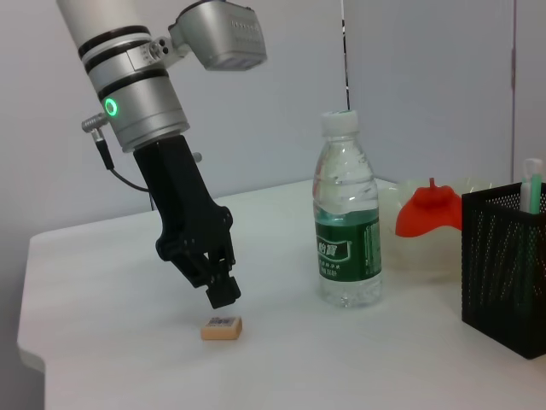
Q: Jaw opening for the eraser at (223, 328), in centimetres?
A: approximately 2.0 centimetres
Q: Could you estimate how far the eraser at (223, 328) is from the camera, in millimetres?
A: approximately 438 millimetres
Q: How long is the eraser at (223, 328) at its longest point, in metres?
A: approximately 0.034 metres
